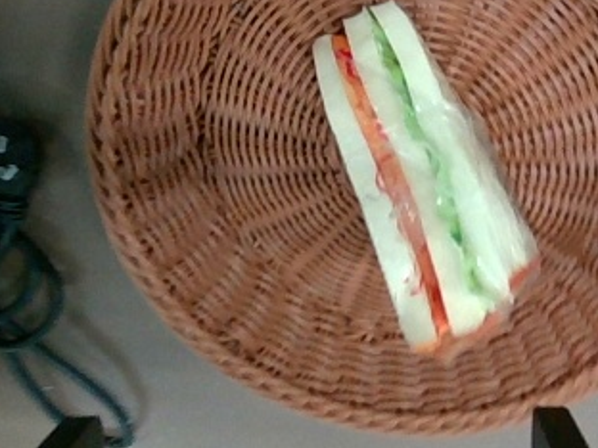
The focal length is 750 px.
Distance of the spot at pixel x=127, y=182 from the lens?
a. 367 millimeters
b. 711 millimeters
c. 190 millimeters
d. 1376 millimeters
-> a.
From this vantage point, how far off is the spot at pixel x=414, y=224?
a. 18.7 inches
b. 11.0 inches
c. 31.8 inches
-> b.
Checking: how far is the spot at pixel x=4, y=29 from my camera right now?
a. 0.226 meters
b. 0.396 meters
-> b.
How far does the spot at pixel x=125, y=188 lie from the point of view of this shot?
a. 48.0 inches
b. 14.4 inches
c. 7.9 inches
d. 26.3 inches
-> b.
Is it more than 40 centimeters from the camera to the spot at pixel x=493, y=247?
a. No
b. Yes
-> a.
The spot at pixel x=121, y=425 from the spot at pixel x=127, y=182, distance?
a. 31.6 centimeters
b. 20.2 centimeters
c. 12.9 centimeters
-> b.
